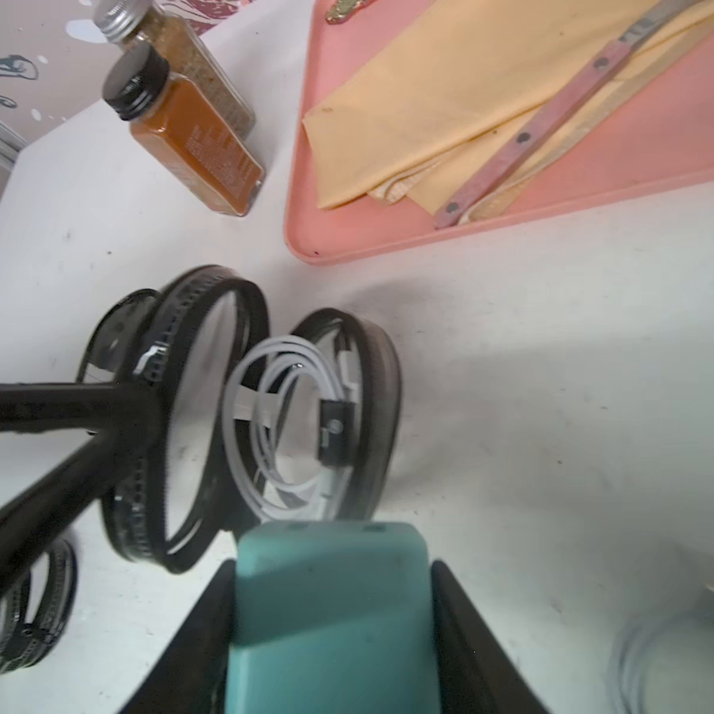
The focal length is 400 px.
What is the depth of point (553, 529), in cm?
15.8
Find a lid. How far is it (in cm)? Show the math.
Pixel: (136, 78)
Edges: (111, 106), (161, 54)
Size in pixels = sqrt((161 - 111)^2 + (106 - 54)^2) = 72 px
Actual size ≈ 4.1 cm
Depth = focal length * actual size / size in pixels = 400 * 4.1 / 72 = 22.8 cm
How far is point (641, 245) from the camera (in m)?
0.176
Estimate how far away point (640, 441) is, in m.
0.154
